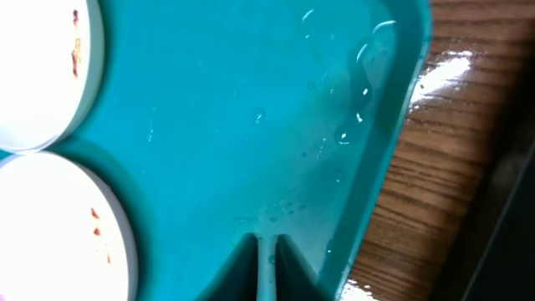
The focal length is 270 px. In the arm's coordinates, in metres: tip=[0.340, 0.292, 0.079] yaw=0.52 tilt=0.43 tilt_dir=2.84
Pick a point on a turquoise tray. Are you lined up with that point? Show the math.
Turquoise tray: pixel (235, 136)
Going straight down, the gripper lands at: (304, 189)
Error right in the image ≈ -0.048 m
Error up in the image ≈ 0.032 m
Image right, in the arm's axes = (cos(yaw), sin(yaw)) = (cos(0.52), sin(0.52)) = (0.868, 0.497)
Image up, in the arm's axes = (-sin(yaw), cos(yaw)) = (-0.497, 0.868)
Move = error right × image right + error up × image up = -0.048 × (0.868, 0.497) + 0.032 × (-0.497, 0.868) = (-0.058, 0.004) m
Target = tip + move = (0.340, 0.292) + (-0.058, 0.004) = (0.282, 0.296) m
Length of the move = √((-0.058)² + 0.004²) = 0.058 m
Lined up (within 0.02 m)? 0.058 ≥ 0.02, so no
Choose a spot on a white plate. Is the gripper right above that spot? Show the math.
White plate: pixel (69, 260)
Going straight down, the gripper lands at: (304, 189)
Error right in the image ≈ -0.209 m
Error up in the image ≈ -0.084 m
Image right, in the arm's axes = (cos(yaw), sin(yaw)) = (cos(0.52), sin(0.52)) = (0.868, 0.497)
Image up, in the arm's axes = (-sin(yaw), cos(yaw)) = (-0.497, 0.868)
Move = error right × image right + error up × image up = -0.209 × (0.868, 0.497) + (-0.084) × (-0.497, 0.868) = (-0.140, -0.177) m
Target = tip + move = (0.340, 0.292) + (-0.140, -0.177) = (0.200, 0.115) m
Length of the move = √((-0.140)² + (-0.177)²) = 0.226 m
Lined up (within 0.02 m)? 0.226 ≥ 0.02, so no
